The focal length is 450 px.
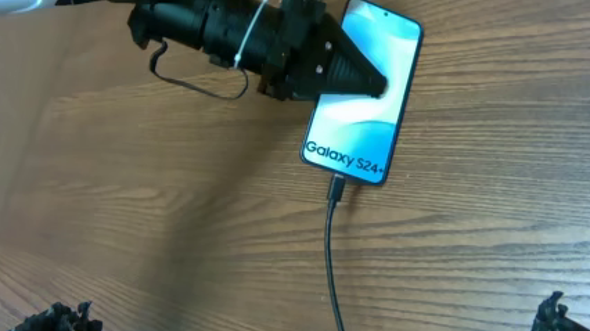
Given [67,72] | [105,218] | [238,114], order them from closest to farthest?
[238,114]
[105,218]
[67,72]

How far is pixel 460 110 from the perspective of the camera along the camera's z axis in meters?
0.36

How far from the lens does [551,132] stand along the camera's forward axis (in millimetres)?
313

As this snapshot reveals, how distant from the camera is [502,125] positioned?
1.105 feet

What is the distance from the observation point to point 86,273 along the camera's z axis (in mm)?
610

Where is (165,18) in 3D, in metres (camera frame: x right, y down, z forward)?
(-0.097, -0.110, 0.340)

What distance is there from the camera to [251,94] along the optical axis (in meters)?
0.53

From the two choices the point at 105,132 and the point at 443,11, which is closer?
the point at 443,11

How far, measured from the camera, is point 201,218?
0.51 meters

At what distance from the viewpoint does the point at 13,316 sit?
693mm

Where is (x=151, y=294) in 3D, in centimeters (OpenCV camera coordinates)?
(-16.2, 14.7, 51.6)

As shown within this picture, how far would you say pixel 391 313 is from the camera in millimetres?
341

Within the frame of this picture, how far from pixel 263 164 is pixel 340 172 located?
0.12 metres

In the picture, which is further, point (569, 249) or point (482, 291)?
point (482, 291)

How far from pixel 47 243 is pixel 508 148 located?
26.46 inches

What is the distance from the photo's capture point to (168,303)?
494 mm

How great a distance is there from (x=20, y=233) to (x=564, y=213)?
2.652 ft

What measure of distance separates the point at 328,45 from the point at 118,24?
0.60 metres

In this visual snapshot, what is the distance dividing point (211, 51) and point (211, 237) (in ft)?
0.70

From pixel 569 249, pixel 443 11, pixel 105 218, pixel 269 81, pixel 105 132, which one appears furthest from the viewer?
pixel 105 132

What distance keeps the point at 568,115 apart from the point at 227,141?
1.138ft

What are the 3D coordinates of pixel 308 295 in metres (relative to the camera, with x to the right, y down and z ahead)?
(0.012, 0.113, 0.391)

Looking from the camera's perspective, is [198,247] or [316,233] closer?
[316,233]
